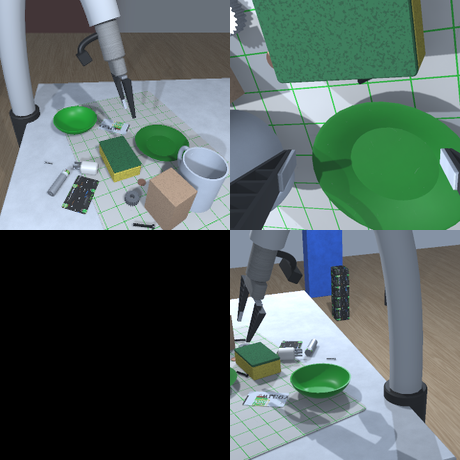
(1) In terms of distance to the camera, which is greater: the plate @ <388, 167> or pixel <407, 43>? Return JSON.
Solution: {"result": "plate @ <388, 167>"}
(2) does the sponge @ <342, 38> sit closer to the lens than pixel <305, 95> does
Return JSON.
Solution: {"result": true}
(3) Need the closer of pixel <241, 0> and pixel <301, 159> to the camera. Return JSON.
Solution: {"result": "pixel <241, 0>"}
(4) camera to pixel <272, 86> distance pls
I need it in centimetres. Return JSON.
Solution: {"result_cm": 30.5}
